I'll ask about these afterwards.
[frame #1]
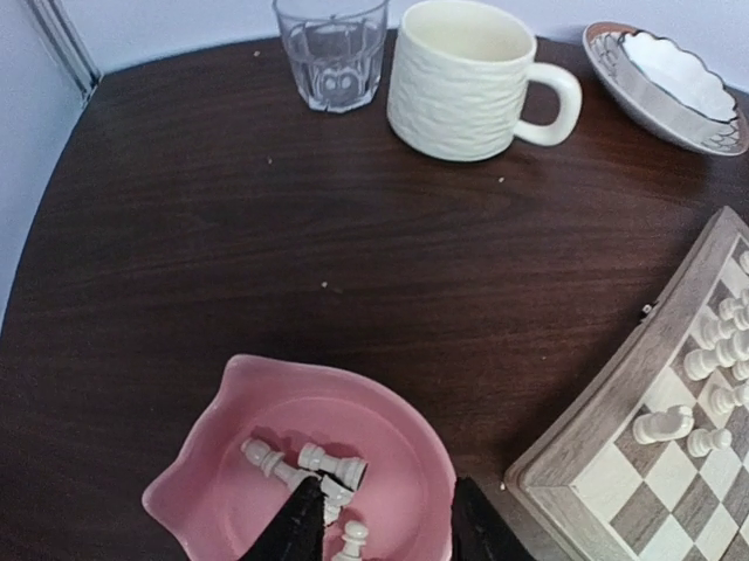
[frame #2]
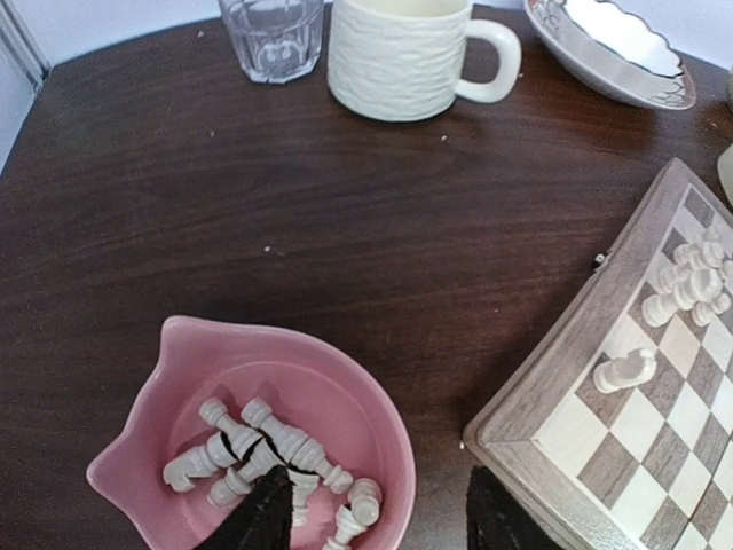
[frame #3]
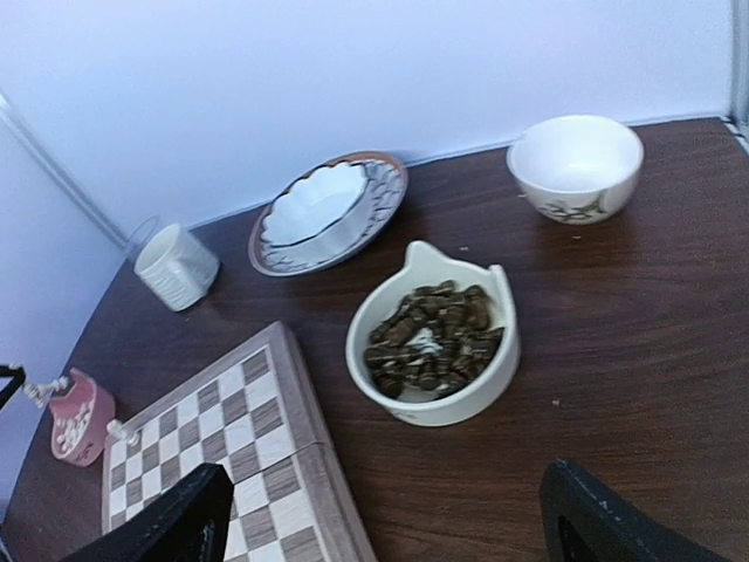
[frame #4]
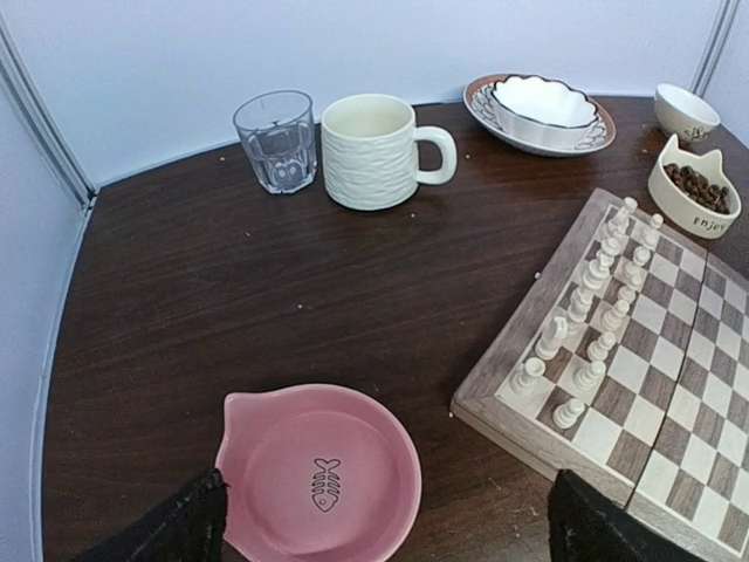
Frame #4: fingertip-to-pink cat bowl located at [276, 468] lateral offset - left 8 centimeters
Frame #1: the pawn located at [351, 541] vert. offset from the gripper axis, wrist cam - down 8 centimeters
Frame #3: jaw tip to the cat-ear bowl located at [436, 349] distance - 20 centimeters
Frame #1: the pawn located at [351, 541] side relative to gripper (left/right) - left
